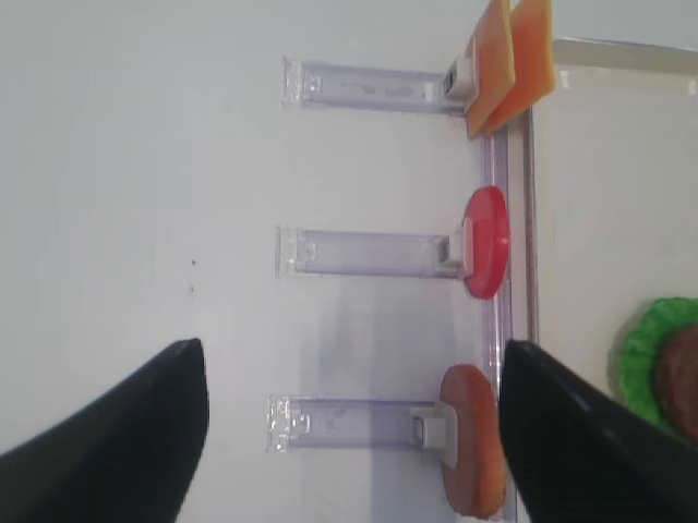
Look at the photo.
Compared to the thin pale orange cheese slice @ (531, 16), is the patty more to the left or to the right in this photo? right
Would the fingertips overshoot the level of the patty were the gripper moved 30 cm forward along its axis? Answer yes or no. yes
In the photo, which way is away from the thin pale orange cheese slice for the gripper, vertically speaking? down
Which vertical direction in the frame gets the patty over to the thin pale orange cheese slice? up
